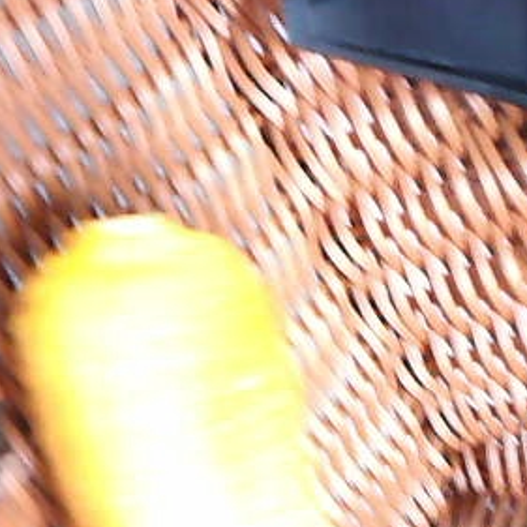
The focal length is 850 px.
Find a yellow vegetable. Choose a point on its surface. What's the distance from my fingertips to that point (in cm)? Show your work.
Where the fingertips would meet: pixel (268, 428), depth: about 13.3 cm
Yellow vegetable: pixel (162, 376), depth: about 17.8 cm
Forward = object depth - fingertip depth = 17.8 - 13.3 = 4.5 cm
Right of the fingertips: about -2.2 cm
Down from the fingertips: about -0.2 cm
Distance = sqrt(forward^2 + right^2 + down^2) = sqrt(4.5^2 + (-2.2)^2 + (-0.2)^2) = 5.0 cm
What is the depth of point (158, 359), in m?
0.18
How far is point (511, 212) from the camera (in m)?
0.20
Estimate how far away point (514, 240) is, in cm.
20.5
